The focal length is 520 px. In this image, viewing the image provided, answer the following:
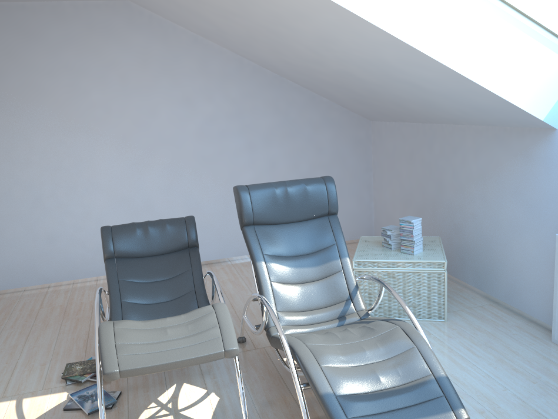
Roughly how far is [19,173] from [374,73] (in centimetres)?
373

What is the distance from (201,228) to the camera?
6.01 metres

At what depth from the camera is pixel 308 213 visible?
3.76 metres

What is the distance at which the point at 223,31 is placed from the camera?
4963 mm

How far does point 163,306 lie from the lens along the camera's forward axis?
3696mm

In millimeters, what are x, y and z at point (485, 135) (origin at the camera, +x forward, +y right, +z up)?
(4371, 1732, 618)

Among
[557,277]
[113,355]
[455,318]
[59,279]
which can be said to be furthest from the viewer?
[59,279]

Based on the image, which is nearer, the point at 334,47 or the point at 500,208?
the point at 334,47

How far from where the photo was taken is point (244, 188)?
12.0 feet

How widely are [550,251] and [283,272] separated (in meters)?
1.99

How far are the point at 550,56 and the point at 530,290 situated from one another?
69.4 inches

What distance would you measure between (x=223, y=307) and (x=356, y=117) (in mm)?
3979

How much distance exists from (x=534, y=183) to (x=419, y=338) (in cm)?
183

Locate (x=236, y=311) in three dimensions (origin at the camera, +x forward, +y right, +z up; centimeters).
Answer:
(469, -38, -91)

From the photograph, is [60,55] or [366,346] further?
[60,55]

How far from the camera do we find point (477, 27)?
3.33 meters

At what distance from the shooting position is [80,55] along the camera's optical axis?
533 cm

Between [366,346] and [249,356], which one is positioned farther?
[249,356]

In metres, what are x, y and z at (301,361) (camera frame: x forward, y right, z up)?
(2.64, 0.11, -0.77)

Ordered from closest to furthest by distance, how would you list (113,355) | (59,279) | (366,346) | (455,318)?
(113,355) → (366,346) → (455,318) → (59,279)

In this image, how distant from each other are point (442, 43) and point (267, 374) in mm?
2451

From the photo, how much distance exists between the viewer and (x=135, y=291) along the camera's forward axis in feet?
12.3

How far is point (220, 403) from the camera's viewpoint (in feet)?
10.7
